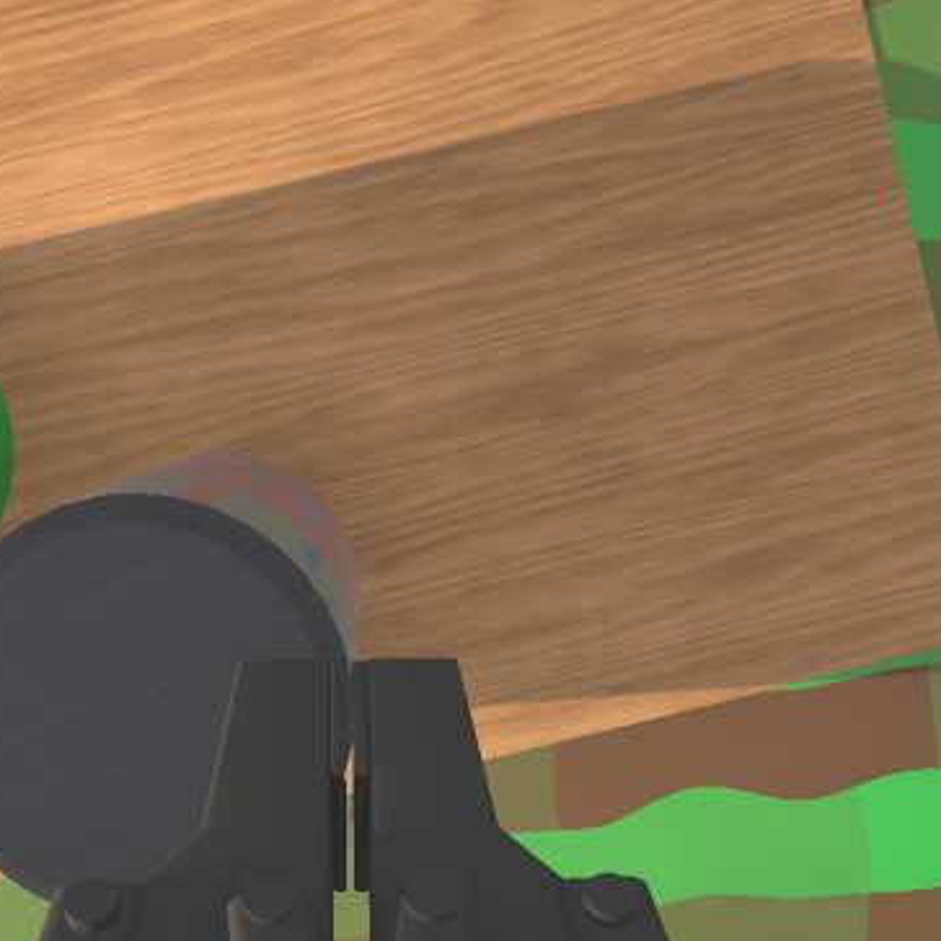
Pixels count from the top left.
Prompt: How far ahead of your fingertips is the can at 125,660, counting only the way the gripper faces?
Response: 4.1 cm

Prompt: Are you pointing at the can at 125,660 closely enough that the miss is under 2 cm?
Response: No

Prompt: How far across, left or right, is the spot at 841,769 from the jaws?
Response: 12.1 cm right

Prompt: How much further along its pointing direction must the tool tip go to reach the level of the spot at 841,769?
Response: 11.9 cm

